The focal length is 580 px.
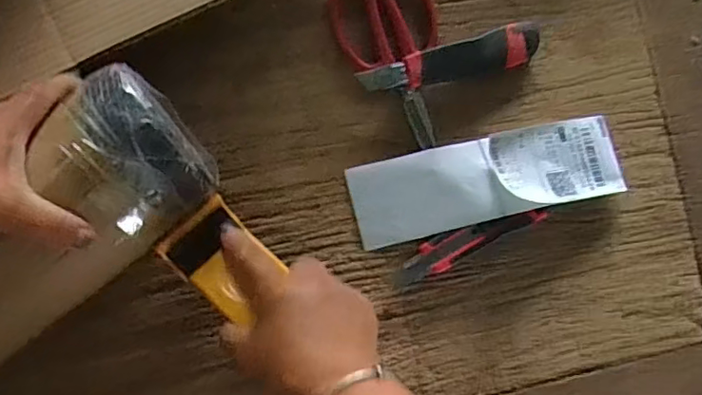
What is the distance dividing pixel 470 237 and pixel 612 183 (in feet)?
0.483

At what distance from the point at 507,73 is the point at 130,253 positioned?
362 mm

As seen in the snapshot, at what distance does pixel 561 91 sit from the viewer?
557mm

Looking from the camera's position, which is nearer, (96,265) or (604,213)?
(96,265)

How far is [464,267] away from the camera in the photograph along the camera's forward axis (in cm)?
53.1

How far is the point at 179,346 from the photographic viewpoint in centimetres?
51.0

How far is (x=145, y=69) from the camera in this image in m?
0.484

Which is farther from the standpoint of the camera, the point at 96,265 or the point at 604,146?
the point at 604,146

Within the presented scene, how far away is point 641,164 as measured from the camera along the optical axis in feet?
1.861

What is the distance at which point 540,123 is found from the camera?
0.551 m

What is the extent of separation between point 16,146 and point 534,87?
431 millimetres

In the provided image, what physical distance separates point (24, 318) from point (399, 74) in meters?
0.352

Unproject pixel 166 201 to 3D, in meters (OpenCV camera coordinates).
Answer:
(-0.132, 0.003, 0.419)

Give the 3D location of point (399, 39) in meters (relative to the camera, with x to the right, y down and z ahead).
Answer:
(0.044, -0.143, 0.528)

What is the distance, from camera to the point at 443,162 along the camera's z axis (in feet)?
1.739

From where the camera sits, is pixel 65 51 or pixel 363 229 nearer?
pixel 65 51

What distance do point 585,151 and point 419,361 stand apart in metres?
0.249

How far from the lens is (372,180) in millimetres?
528

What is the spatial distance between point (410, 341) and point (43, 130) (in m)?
0.344

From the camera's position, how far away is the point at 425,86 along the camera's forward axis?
0.531 metres

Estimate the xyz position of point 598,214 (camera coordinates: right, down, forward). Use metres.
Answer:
(0.236, 0.016, 0.557)
